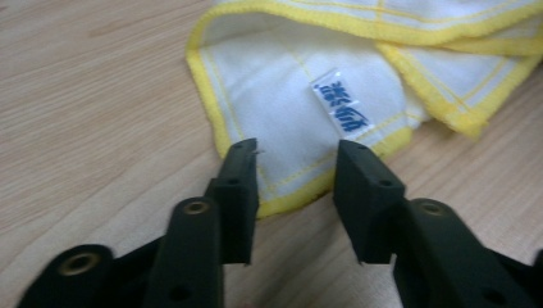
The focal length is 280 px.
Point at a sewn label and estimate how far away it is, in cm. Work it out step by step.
Position in the image: (343, 108)
Edge pixels: (328, 113), (353, 97)
Apparent size = √((353 - 328)² + (113 - 97)²) = 30 px
True size ≈ 1.2 cm
Depth = focal length × true size / apparent size = 280 × 1.2 / 30 = 11.2 cm
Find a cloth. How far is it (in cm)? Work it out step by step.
Position in the image: (311, 67)
Edge pixels: (206, 108), (497, 108)
Apparent size = 497 - 206 = 291 px
True size ≈ 12.4 cm
Depth = focal length × true size / apparent size = 280 × 12.4 / 291 = 11.9 cm
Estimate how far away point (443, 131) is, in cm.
12.3
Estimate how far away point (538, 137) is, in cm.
12.1
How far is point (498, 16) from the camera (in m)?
0.12
